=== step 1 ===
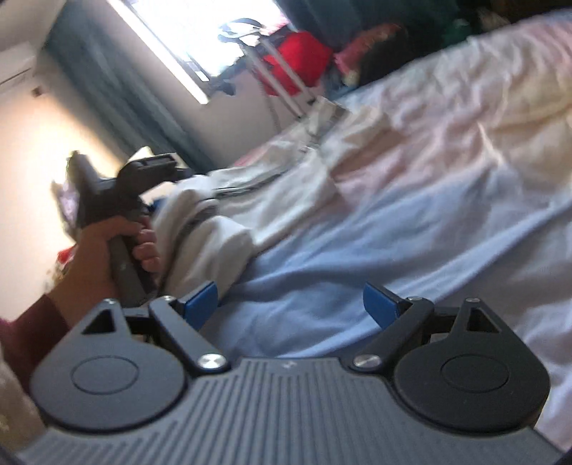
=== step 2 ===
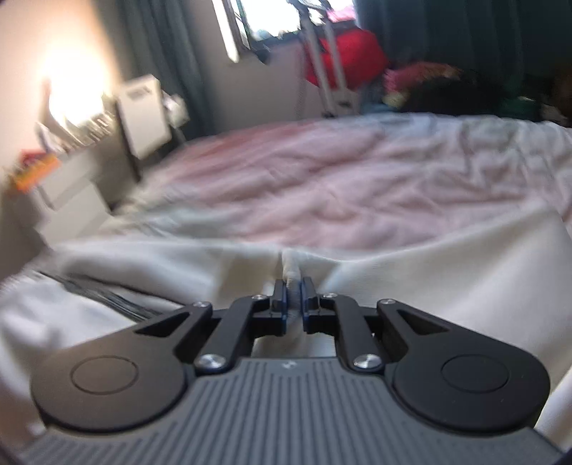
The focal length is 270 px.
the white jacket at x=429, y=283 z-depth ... 5.7 inches
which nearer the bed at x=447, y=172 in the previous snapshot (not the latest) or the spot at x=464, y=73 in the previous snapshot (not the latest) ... The bed at x=447, y=172 in the previous snapshot (not the latest)
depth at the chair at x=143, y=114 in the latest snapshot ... 43.2 inches
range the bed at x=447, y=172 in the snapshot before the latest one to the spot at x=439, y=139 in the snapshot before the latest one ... 2.8 inches
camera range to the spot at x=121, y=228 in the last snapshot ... 13.9 inches
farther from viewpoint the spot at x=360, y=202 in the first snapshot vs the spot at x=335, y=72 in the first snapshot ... The spot at x=335, y=72 in the first snapshot
